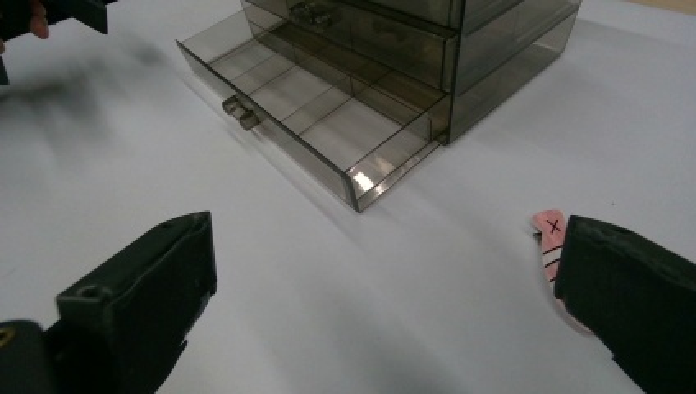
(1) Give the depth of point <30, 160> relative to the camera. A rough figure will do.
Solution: About 28 centimetres from the camera.
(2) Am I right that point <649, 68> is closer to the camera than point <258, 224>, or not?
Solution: no
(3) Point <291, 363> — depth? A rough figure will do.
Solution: About 15 centimetres from the camera.
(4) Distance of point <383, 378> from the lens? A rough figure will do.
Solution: 14 centimetres or so.
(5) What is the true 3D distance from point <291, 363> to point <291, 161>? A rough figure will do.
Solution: It's about 12 centimetres.
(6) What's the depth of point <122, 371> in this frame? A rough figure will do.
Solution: 6 centimetres from the camera.
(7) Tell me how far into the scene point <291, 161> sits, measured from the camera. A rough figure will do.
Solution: That's 23 centimetres.
